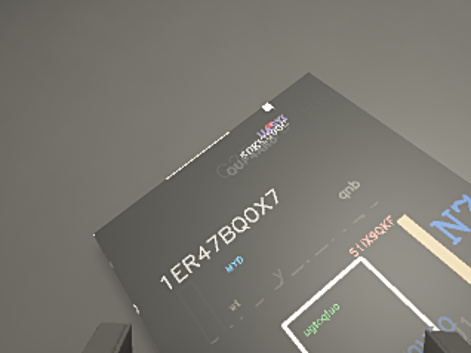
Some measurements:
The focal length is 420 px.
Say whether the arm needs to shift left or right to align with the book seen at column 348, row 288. right
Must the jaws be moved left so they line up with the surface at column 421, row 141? No.
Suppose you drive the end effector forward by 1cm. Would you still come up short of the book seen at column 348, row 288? Yes.
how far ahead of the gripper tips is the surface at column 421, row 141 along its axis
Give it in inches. 3.1
